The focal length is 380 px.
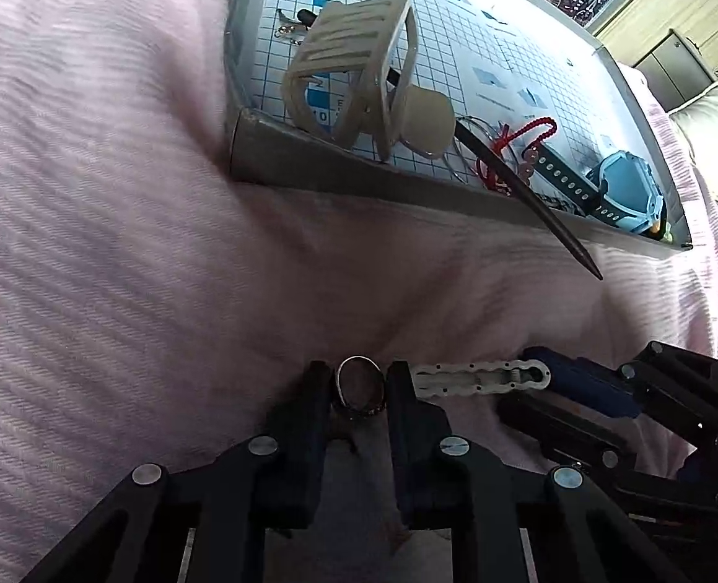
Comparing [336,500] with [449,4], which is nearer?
[336,500]

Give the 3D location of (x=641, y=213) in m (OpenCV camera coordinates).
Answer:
(0.179, -0.047, 0.188)

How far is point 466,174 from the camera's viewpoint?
0.169m

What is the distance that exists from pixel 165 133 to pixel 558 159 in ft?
0.625

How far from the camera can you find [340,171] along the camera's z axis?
11.8cm

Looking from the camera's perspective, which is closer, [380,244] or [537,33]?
[380,244]

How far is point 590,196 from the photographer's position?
0.608ft

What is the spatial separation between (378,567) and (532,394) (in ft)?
0.297

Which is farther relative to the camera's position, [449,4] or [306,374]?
[449,4]

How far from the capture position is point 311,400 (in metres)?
0.095

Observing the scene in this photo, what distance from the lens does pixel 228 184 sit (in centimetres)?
10.7

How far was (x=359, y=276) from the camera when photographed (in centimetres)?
12.9

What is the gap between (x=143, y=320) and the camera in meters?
0.085

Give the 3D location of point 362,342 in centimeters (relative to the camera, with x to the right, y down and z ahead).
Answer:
(0.1, 1.7, 12.3)

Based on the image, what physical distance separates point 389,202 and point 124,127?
98mm

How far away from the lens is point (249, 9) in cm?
13.1

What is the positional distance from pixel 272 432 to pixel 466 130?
0.123m

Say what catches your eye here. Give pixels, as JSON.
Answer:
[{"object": "ring", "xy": [360, 388]}]
